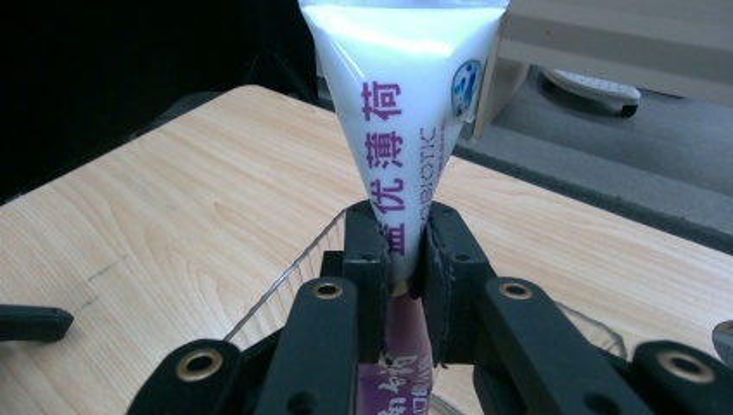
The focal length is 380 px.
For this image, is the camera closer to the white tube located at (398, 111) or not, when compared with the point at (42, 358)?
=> Yes
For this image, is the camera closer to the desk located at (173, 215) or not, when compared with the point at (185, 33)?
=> Yes
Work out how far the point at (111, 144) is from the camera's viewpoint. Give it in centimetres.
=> Roughly 132.0 cm
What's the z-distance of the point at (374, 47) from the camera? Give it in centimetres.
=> Roughly 7.1 cm
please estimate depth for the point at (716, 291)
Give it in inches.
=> Roughly 10.2 in
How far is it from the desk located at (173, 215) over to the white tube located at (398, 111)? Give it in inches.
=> Roughly 11.9 in
